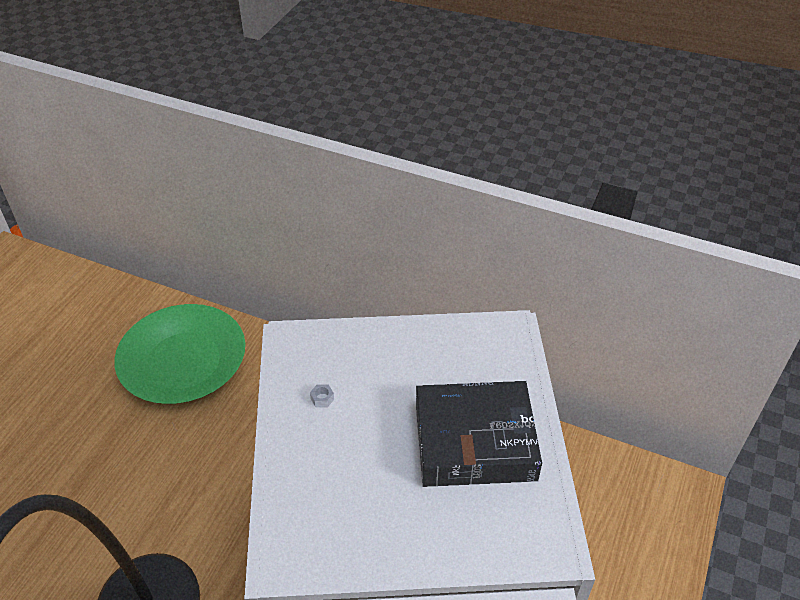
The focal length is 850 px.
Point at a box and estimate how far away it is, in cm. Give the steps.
Position in the image: (477, 434)
Edge pixels: (418, 436), (535, 430)
Span in pixels = sqrt((535 - 418)**2 + (436 - 430)**2) = 117 px
True span ~ 8.4 cm
Distance = focal length * true span / span in pixels = 850 * 8.4 / 117 = 61.0 cm
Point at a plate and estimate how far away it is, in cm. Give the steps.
Position in the image: (179, 353)
Edge pixels: (116, 374), (242, 332)
Span in pixels = sqrt((242 - 116)**2 + (374 - 332)**2) = 133 px
True span ~ 17.9 cm
Distance = focal length * true span / span in pixels = 850 * 17.9 / 133 = 114.4 cm
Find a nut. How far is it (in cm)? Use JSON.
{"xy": [319, 391], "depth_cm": 66.1}
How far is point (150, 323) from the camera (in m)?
1.230
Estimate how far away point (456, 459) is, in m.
0.593
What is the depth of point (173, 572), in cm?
97.1
